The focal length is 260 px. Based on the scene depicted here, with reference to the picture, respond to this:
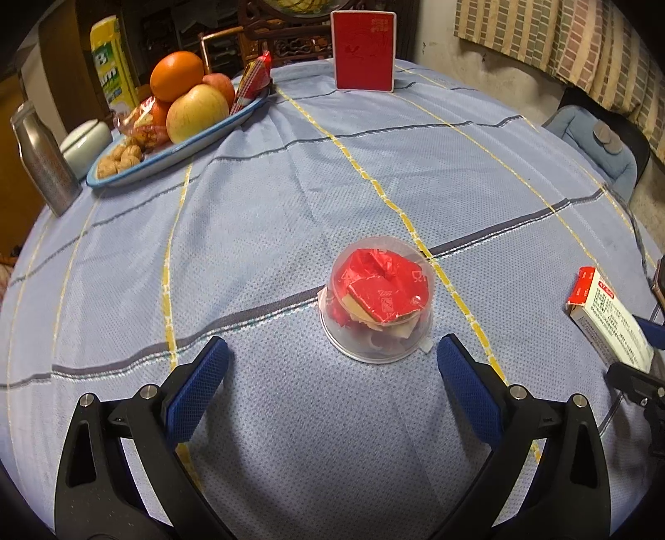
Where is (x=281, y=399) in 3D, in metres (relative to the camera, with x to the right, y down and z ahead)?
(-0.022, 0.057, 0.098)

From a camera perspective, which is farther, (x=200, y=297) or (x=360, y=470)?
(x=200, y=297)

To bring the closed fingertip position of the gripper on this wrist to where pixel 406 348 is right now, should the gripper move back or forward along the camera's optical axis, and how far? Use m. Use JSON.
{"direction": "back", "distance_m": 0.028}

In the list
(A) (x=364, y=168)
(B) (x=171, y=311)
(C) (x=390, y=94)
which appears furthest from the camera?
(C) (x=390, y=94)

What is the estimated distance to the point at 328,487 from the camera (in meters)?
0.07

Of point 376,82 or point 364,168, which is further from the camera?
point 376,82

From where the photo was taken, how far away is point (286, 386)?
10.2 cm

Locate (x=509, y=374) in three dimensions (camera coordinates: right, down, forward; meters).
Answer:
(0.087, 0.053, 0.096)

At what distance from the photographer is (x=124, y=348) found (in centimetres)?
10.8

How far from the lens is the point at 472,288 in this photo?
125 millimetres

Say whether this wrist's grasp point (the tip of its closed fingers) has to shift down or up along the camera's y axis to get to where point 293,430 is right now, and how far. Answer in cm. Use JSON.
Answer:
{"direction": "down", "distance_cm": 3.3}

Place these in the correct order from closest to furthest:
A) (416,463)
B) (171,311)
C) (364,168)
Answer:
(416,463)
(171,311)
(364,168)

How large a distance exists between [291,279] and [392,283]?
0.06 meters

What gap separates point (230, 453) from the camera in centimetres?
8.3

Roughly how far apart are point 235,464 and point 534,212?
10.10 inches

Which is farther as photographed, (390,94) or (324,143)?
(390,94)

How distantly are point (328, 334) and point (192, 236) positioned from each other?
114 mm

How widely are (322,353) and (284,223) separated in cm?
8.6

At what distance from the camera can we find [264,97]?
270 mm

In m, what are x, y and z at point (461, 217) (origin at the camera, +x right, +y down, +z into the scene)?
(0.087, -0.034, 0.156)

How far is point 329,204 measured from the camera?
166 millimetres

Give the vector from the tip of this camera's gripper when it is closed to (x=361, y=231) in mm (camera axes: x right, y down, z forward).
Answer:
(17, -56, 20)

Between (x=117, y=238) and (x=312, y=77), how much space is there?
0.44m

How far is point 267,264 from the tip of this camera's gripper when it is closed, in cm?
5.2

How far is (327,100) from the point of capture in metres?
0.30

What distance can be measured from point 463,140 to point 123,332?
1.111 ft

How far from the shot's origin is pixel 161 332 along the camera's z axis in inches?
4.53
